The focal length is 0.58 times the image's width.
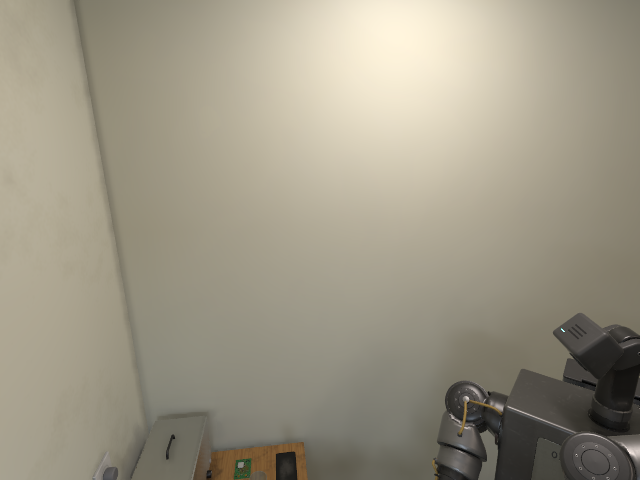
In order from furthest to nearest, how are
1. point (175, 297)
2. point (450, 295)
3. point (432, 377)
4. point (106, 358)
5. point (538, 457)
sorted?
point (432, 377) > point (450, 295) > point (175, 297) > point (106, 358) > point (538, 457)

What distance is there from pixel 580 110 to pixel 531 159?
216mm

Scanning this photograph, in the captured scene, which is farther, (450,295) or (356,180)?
(450,295)

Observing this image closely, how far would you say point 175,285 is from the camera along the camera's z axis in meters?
1.231

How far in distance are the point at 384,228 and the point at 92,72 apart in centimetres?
97.0

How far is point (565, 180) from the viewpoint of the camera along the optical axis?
51.30 inches

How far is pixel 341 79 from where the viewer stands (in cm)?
112.4

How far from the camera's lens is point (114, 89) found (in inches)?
41.61

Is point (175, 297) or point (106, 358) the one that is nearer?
point (106, 358)

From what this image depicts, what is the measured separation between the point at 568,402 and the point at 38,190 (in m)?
1.219

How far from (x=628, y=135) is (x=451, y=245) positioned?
70.3cm

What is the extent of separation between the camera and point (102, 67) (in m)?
1.039

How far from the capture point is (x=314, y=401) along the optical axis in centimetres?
142.0

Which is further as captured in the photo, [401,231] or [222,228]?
[401,231]

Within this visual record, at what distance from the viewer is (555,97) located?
1.220m

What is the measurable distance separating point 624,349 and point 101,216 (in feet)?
4.172

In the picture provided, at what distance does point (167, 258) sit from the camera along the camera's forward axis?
1.204m

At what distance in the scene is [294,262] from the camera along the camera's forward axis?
4.137ft

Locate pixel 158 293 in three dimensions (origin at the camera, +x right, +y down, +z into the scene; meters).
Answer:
(-0.527, 0.174, 1.231)

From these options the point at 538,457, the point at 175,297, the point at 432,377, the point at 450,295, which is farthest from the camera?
the point at 432,377

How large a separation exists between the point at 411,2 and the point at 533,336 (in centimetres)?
125.7

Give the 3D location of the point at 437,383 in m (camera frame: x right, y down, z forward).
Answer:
(0.457, 0.558, 1.468)

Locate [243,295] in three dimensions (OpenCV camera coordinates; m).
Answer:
(-0.257, 0.187, 1.270)
